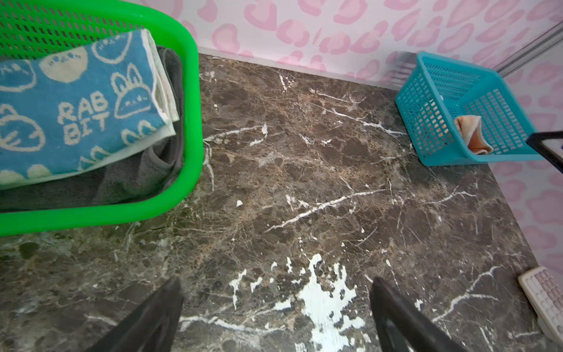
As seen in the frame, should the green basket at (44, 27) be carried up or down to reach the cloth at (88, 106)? down
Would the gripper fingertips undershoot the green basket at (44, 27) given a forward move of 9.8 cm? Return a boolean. true
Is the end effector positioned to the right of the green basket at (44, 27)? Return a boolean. true
